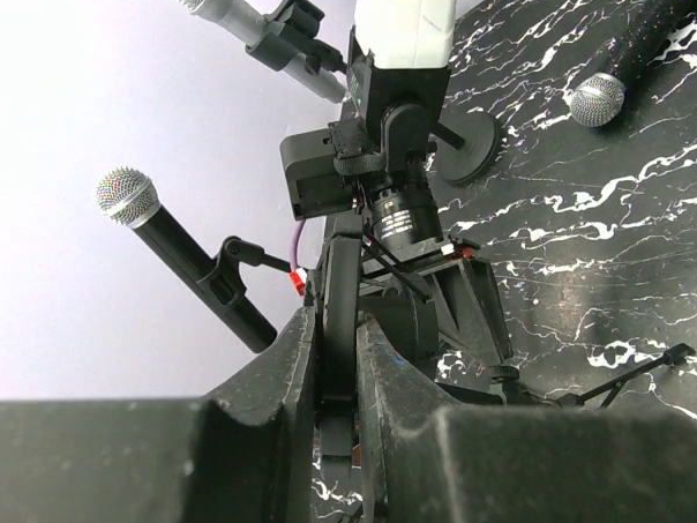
In this image, the depth of pixel (x=307, y=405) is roughly 9.0 cm.
The camera's distance to pixel (x=662, y=102) comes out to 46.0 cm.
The distance separating pixel (x=662, y=102) and pixel (x=307, y=405) is roughly 53.1 cm.
In camera coordinates, pixel (x=173, y=161) has a depth of 75.3 cm.
Pixel (x=344, y=72) is at a depth of 52.2 cm.
Seen from the camera, pixel (x=321, y=361) lies at a depth of 12.6 cm.
Pixel (x=112, y=196) appears at a camera distance of 38.3 cm.
